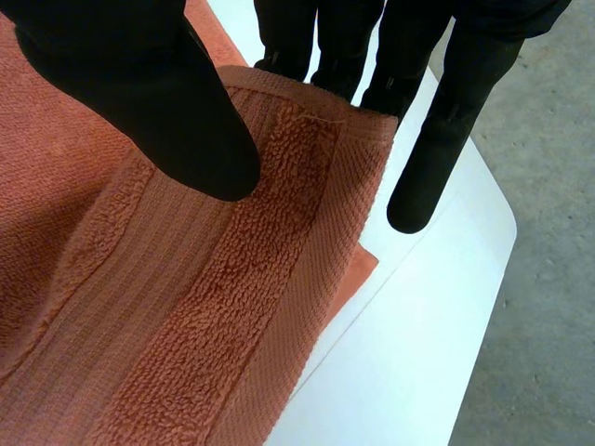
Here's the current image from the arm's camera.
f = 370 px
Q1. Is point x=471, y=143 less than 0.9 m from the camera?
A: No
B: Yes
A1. B

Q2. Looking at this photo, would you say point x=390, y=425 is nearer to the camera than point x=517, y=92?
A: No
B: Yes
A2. B

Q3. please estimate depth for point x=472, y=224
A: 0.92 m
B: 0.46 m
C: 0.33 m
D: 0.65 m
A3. B

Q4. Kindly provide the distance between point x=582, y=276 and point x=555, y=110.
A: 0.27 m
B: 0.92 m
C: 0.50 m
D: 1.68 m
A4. A

